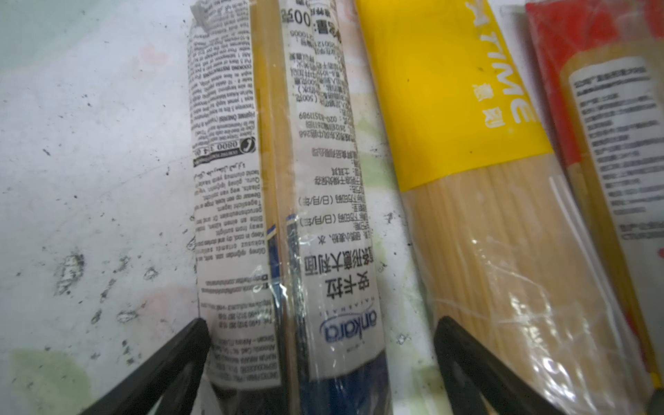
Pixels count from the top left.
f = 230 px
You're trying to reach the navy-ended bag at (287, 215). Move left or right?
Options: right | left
left

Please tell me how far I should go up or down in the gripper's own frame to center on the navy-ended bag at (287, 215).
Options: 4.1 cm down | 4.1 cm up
4.1 cm up

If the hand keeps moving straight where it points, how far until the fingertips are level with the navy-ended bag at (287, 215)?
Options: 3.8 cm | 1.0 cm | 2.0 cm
2.0 cm

